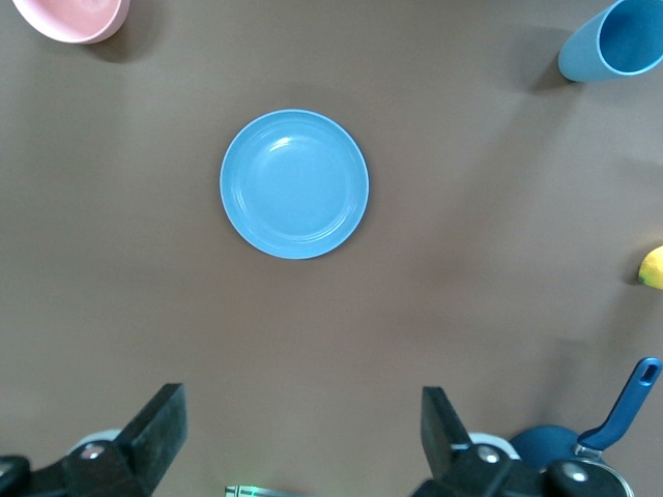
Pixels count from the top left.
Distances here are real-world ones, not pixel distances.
Query: Determine the distance from the spot at pixel (78, 234) to the spot at pixel (382, 67).
Result: 49.1 cm
Query: Find the blue plate and give the pixel.
Result: (294, 183)
Query: Estimate the camera's range to the spot at pixel (153, 230).
Result: 57.7 cm
